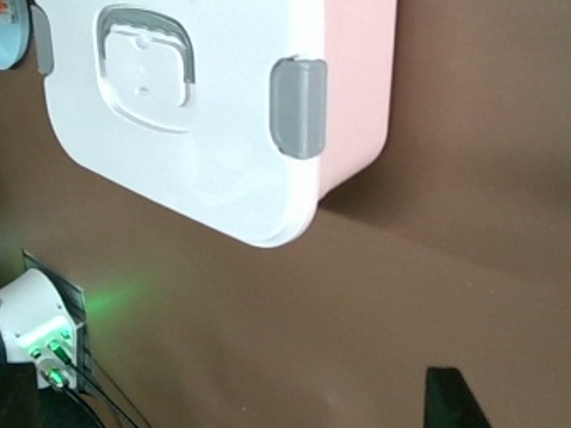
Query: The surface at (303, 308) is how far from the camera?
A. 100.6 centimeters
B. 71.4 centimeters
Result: B.
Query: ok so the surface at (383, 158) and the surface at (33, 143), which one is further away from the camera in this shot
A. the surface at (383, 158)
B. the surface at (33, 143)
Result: B.
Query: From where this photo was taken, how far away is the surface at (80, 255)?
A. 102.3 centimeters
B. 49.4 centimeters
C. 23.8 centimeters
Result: A.
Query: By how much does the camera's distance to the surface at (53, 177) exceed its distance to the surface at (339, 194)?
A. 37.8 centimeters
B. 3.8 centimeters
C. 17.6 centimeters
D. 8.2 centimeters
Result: A.
